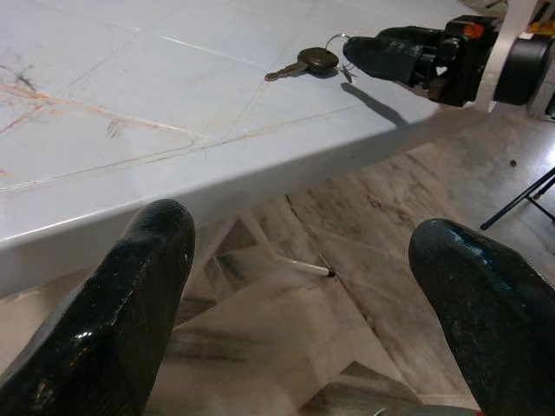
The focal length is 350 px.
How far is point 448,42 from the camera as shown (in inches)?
9.47

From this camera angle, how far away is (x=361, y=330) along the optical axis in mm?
946

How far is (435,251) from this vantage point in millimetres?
92

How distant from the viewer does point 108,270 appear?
0.066 metres

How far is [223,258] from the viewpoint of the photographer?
964mm

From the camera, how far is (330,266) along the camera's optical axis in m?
1.040

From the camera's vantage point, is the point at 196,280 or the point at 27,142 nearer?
the point at 27,142

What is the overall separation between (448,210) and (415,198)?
0.139 m

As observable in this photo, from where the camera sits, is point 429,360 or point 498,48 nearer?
point 498,48

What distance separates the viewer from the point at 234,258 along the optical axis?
97.3cm

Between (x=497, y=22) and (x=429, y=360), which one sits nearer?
(x=497, y=22)

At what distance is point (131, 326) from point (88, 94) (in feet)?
0.677

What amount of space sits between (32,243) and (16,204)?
2.0 centimetres

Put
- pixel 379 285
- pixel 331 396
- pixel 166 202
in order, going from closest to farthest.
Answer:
pixel 166 202 → pixel 331 396 → pixel 379 285

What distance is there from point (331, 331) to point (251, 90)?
789 mm

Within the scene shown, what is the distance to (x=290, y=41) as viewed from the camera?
34.5 cm

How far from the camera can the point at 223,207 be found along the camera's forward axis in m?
0.226

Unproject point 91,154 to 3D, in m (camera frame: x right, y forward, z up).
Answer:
(-0.101, 0.191, 0.029)

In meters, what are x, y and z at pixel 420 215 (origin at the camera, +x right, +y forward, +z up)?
(0.512, 1.281, -0.028)

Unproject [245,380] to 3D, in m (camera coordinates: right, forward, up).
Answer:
(-0.076, 0.820, -0.400)

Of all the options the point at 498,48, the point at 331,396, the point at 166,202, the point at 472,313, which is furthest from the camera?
the point at 331,396

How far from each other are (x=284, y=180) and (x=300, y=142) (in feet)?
0.094

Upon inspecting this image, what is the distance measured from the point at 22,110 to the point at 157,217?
16.9 cm
